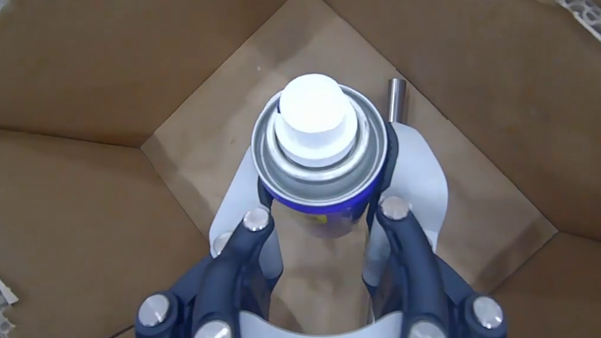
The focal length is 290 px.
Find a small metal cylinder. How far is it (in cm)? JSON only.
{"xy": [397, 100], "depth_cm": 22.0}
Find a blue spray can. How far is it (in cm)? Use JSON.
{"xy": [318, 154], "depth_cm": 8.0}
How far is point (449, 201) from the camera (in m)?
0.217
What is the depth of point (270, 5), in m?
0.244
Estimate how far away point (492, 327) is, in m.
0.067
